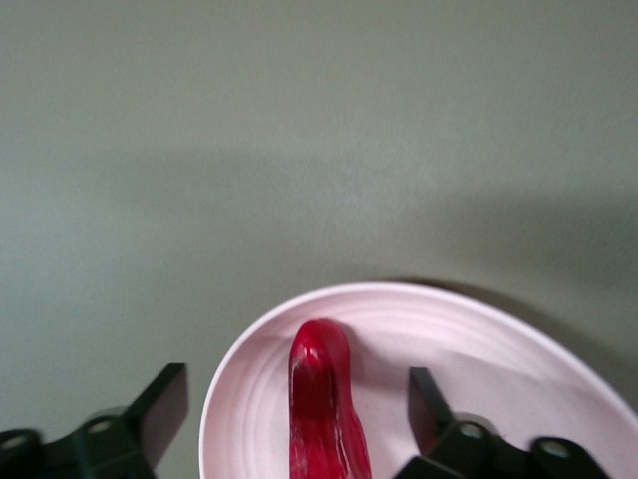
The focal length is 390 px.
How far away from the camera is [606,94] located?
14.0 centimetres

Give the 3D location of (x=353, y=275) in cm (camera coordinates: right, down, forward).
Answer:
(1.5, 1.5, 18.2)

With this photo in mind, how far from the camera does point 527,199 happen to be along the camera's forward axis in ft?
0.498

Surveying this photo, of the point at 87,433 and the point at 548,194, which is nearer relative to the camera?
the point at 87,433

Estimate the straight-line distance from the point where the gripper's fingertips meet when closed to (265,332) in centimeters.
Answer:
2.9

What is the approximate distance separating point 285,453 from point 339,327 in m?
0.077

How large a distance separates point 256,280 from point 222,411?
0.066 metres

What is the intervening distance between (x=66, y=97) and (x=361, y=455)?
0.275 meters

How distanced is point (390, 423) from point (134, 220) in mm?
185

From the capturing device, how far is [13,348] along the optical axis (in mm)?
291

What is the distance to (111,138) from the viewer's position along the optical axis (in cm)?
23.8

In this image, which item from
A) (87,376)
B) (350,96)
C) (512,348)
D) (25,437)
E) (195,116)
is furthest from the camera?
(87,376)

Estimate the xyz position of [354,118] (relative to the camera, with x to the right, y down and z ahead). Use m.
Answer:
(0.015, -0.058, 0.178)

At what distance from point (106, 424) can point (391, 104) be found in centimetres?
15.8

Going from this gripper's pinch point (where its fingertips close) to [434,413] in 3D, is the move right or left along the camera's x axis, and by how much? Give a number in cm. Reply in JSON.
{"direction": "right", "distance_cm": 4.4}

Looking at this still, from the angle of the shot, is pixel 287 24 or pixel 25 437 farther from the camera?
pixel 287 24

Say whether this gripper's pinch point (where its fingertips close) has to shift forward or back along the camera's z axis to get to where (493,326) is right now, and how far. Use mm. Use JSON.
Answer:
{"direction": "back", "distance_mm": 21}

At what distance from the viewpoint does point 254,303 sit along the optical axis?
8.06 inches

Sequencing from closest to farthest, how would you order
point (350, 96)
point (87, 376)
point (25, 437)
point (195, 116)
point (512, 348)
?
point (25, 437) < point (512, 348) < point (350, 96) < point (195, 116) < point (87, 376)

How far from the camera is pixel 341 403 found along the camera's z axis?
155mm

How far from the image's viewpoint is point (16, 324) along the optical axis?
28.8 centimetres

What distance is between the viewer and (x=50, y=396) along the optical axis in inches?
10.94

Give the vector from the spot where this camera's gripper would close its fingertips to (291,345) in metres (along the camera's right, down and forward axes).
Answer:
(-0.004, -0.015, 0.016)

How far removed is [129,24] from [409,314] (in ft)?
0.751

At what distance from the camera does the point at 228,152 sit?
205 mm

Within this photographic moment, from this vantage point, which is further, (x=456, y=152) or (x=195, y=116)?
(x=195, y=116)

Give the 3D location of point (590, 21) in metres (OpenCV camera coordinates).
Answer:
(0.098, -0.081, 0.141)
